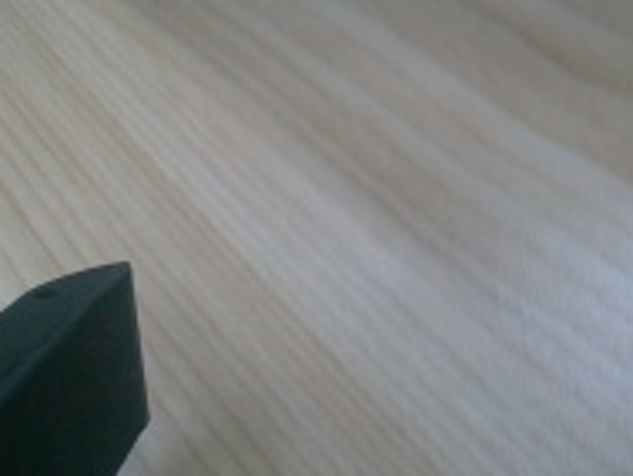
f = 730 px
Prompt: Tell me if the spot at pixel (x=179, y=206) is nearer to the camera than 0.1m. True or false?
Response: false

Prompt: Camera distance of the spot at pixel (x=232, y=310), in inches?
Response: 5.1

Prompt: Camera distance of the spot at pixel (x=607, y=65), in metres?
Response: 0.152

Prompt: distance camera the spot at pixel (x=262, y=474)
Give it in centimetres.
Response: 11.4

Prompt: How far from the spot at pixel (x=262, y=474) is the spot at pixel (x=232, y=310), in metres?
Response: 0.029

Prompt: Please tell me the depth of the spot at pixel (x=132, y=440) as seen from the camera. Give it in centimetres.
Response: 8.6

